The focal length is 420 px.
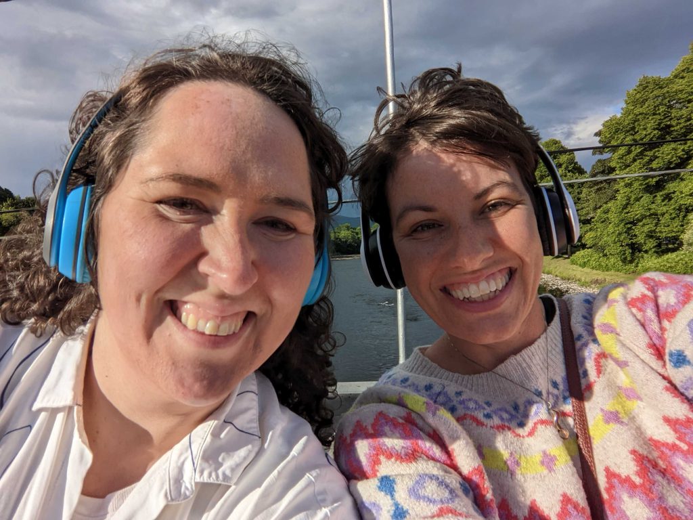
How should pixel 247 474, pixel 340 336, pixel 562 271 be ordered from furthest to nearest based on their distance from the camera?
pixel 562 271 > pixel 340 336 > pixel 247 474

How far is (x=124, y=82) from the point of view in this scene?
3.77ft

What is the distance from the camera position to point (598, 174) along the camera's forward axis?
24766 millimetres

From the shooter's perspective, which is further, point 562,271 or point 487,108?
point 562,271

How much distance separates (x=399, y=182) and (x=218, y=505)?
3.40 ft

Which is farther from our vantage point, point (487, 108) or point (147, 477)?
point (487, 108)

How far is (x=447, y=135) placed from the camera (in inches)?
52.7

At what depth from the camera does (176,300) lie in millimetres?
934

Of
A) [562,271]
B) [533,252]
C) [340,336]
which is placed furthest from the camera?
[562,271]

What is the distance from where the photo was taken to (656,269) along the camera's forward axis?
15.7 metres

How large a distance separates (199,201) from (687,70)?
25.9 m

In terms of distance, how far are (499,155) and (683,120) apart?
78.9 ft

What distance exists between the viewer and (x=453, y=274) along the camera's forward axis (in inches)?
51.3

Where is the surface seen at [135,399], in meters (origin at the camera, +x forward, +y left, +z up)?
(1.08, 0.55, -0.36)

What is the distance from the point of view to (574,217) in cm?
152

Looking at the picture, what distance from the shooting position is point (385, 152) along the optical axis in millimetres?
1452

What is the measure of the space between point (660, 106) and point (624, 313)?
2421 centimetres

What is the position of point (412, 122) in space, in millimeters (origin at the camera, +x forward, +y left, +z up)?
(1430, -226, 470)

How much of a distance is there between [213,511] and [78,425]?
0.42 meters

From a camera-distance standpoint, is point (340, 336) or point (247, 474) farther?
point (340, 336)

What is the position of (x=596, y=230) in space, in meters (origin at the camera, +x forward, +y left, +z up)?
(21.28, -12.76, 1.50)

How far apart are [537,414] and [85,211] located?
4.40 ft

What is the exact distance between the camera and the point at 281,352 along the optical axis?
1.43 meters
